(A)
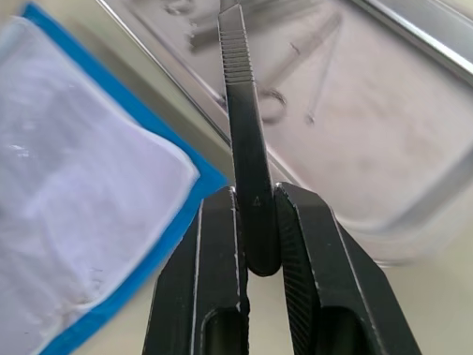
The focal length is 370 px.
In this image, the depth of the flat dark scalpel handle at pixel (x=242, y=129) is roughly 10.1 cm.
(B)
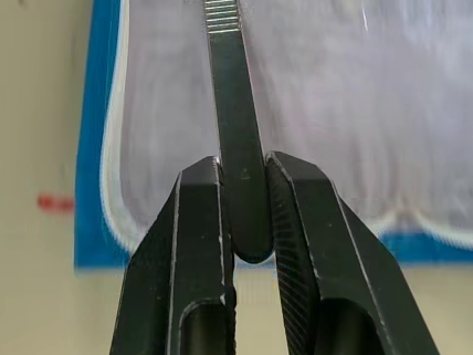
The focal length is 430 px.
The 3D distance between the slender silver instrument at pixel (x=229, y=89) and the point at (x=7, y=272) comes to 7.5 cm.
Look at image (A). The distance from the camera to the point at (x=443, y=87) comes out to 25.0 cm.
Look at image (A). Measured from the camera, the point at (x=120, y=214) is 18.2 cm away.
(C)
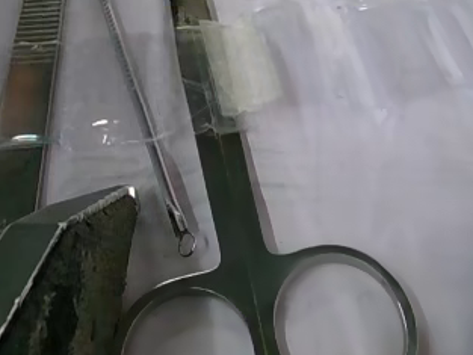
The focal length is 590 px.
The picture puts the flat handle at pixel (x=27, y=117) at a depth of 11.7 cm.
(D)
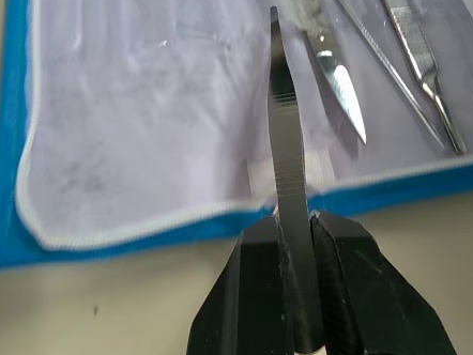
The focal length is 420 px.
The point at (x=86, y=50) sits 16.1 cm from the camera.
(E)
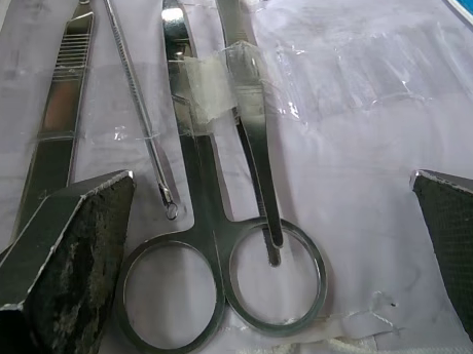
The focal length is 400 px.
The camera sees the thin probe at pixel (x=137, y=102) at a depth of 11.4 cm.
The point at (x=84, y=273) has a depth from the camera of 7.0 cm.
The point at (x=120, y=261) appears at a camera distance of 9.0 cm.
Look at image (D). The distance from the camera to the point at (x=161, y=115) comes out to 14.7 cm.
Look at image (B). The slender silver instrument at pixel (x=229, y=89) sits 11.3 cm from the camera.
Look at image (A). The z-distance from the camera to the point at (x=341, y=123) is 23.6 cm.
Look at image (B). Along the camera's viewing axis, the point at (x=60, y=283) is 11.2 cm out.
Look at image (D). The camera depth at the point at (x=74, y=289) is 12.9 cm.
